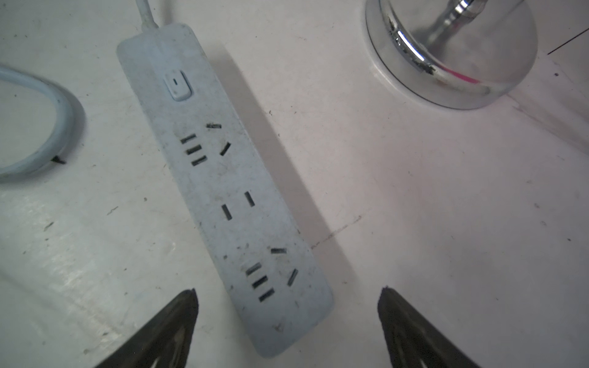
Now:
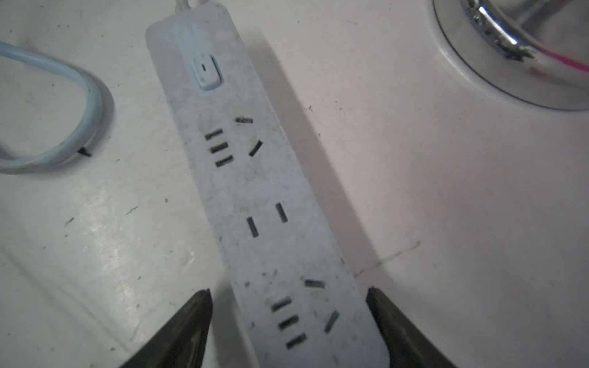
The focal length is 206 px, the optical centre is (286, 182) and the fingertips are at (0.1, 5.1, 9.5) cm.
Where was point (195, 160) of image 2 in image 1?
[173, 161]
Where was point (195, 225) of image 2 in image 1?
[174, 218]
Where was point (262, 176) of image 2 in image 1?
[232, 171]
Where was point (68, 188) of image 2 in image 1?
[44, 195]
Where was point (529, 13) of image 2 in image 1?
[436, 35]
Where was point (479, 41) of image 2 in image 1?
[399, 57]
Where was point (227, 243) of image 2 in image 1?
[206, 227]
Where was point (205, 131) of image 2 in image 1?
[180, 136]
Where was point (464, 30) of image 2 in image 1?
[389, 48]
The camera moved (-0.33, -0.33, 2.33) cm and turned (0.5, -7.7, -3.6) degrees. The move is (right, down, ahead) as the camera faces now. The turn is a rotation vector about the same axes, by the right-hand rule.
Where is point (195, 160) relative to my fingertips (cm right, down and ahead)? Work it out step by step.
Match in image 1: (173, 161)
Lens distortion: small
Corrected for the turn = (173, 161) rotated by (-0.5, 7.7, 3.6) degrees = (208, 158)
Parallax in x = 208 − 195 = 13 px
Pixels from centre = 208 − 286 = -78 px
Depth = (focal length × move right − pixels from centre × move ahead) ÷ parallax = (206 × (-0.33) − (-78) × 2.33) ÷ 13 = (-67.98 − (-181.74)) ÷ 13 = 113.76 ÷ 13 = 8.8 cm
Right of the camera = (x − centre x) × depth ÷ focal length = (195 − 286) × 8.8 ÷ 206 = -3.9 cm
Down from the camera = (y − centre y) × depth ÷ focal length = (160 − 182) × 8.8 ÷ 206 = -0.9 cm
Offset = (right, down, depth) − fingertips = (-3.9, -0.9, 8.8) − (0.1, 5.1, 9.5) = (-4.0, -6.0, -0.7) cm
Between the fingers? no
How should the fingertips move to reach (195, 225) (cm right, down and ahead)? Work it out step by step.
Match in image 1: (174, 218)
Lens distortion: small
Corrected for the turn = (174, 218) rotated by (-0.5, 7.7, 3.6) degrees = (206, 212)
Parallax in y = 212 − 225 = -13 px
Pixels from centre = 212 − 182 = 30 px
Depth = (focal length × move down − pixels from centre × move ahead) ÷ parallax = (206 × (-0.33) − 30 × 2.33) ÷ (-13) = (-67.98 − 69.9) ÷ (-13) = -137.88 ÷ (-13) = 10.6 cm
Right of the camera ≈ -4.7 cm
Down from the camera ≈ 2.0 cm
Offset = (right, down, depth) − fingertips = (-4.7, 2.0, 10.6) − (0.1, 5.1, 9.5) = (-4.8, -3.1, 1.1) cm
Between the fingers? no
